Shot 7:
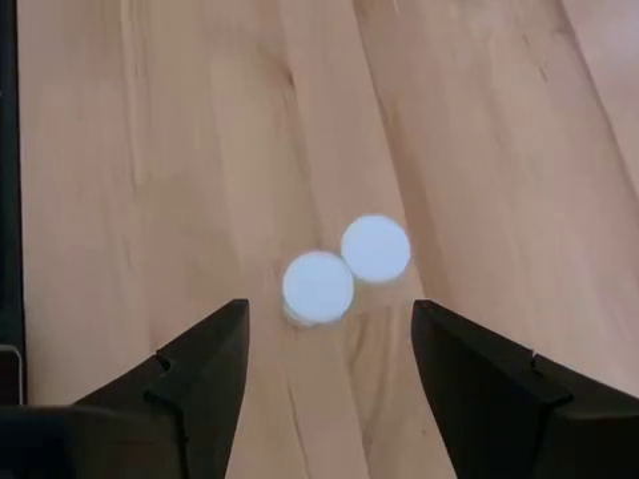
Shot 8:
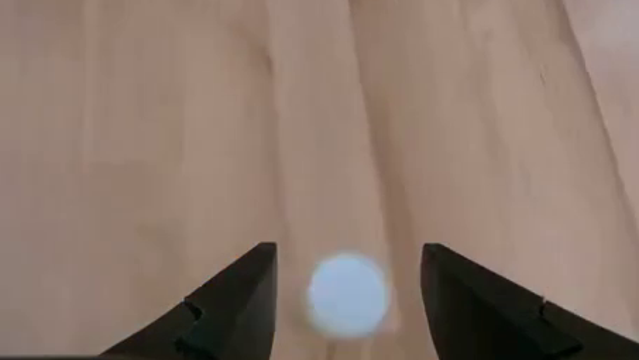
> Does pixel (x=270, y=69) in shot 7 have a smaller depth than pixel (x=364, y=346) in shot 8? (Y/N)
N
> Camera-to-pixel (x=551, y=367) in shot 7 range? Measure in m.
0.072 m
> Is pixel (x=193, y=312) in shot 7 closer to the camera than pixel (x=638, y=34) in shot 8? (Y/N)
Y
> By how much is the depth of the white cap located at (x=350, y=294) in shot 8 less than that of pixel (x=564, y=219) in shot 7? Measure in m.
0.103 m
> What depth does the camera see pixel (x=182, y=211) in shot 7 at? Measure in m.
0.226 m
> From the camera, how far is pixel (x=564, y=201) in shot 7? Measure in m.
0.255 m
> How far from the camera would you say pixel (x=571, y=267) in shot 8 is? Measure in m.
0.235 m
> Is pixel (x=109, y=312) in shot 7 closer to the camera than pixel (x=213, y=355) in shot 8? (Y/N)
N
